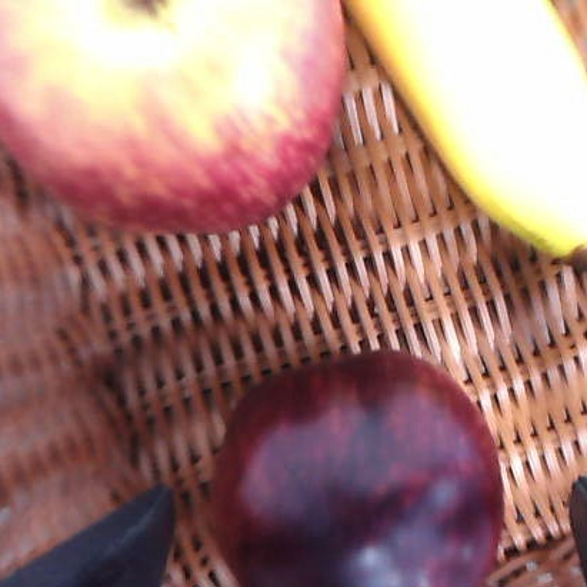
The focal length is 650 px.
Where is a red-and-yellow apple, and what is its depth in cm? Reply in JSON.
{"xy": [150, 100], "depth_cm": 10.7}
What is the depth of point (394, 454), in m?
0.11
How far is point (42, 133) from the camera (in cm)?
11.0
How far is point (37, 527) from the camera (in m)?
0.14
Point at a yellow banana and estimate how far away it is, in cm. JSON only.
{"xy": [492, 114], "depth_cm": 13.9}
